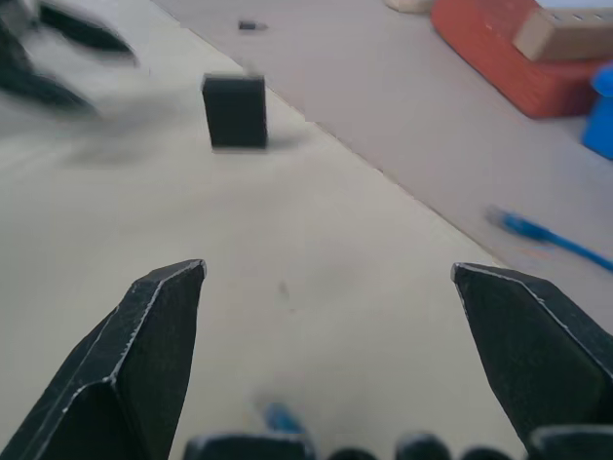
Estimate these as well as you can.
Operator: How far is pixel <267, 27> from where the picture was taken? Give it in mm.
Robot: 444
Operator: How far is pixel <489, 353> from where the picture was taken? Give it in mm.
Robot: 86
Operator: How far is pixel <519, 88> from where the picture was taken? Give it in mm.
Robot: 357
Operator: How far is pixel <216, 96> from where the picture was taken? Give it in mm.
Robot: 259
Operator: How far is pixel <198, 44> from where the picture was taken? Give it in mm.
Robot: 405
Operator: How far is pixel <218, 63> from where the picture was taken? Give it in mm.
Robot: 376
